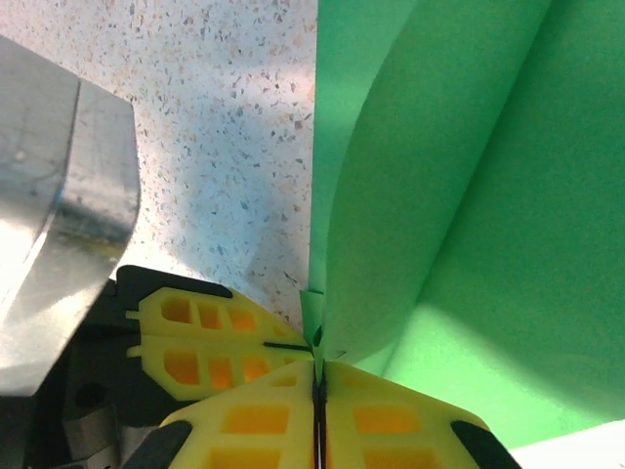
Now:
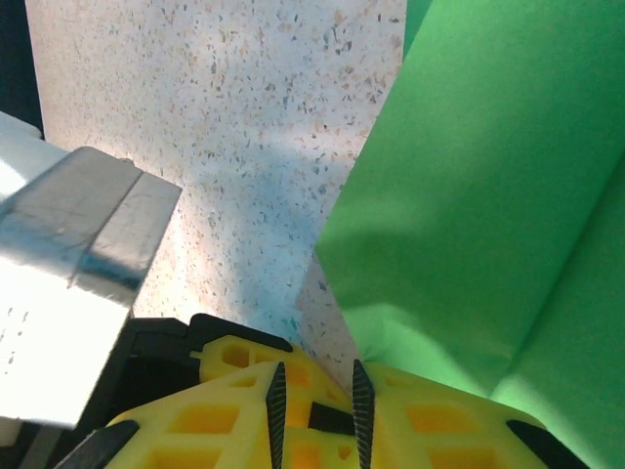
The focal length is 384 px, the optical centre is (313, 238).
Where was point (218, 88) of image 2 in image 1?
[137, 29]
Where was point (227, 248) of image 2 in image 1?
[153, 191]
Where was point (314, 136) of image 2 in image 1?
[231, 61]
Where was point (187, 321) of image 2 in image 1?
[114, 277]
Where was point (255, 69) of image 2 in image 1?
[173, 5]
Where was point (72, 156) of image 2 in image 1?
moved
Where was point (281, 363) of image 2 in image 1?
on the gripper
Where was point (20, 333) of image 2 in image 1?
out of view
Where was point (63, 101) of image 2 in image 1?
out of view
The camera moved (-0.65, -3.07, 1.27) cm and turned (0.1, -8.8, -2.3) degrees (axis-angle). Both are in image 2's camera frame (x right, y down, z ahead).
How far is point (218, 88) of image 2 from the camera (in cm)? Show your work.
In image 1: (137, 29)
Lens distortion: small
Corrected for the turn = (137, 29) rotated by (-0.1, 8.8, 2.3) degrees = (212, 36)
Shift in y = 36 − 88 = -52 px
Pixels from centre = 36 − 238 = -202 px
Depth = (focal length × move down − pixels from centre × move ahead) ÷ shift = (384 × (-3.07) − (-202) × 1.27) ÷ (-52) = (-1178.88 − (-256.54)) ÷ (-52) = -922.34 ÷ (-52) = 17.7 cm
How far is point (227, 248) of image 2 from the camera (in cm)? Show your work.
In image 1: (153, 191)
Lens distortion: small
Corrected for the turn = (153, 191) rotated by (-0.1, 8.8, 2.3) degrees = (220, 189)
Shift in y = 189 − 248 = -59 px
Pixels from centre = 189 − 238 = -49 px
Depth = (focal length × move down − pixels from centre × move ahead) ÷ shift = (384 × (-3.07) − (-49) × 1.27) ÷ (-59) = (-1178.88 − (-62.23)) ÷ (-59) = -1116.65 ÷ (-59) = 18.9 cm
